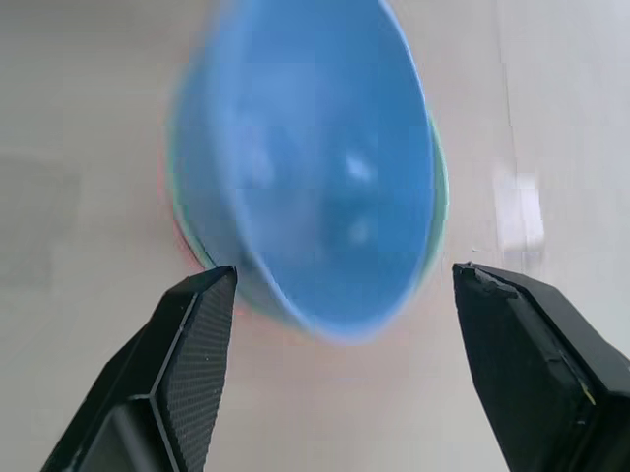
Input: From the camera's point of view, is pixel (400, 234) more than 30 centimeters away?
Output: no
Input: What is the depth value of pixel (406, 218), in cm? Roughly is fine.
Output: about 19 centimeters
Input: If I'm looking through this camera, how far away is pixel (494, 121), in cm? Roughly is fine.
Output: about 36 centimeters
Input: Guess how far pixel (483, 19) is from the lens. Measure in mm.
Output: about 384 millimeters
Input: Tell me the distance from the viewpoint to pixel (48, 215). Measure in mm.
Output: about 166 millimeters
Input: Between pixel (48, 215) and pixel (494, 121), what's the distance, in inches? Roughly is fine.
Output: about 14 inches
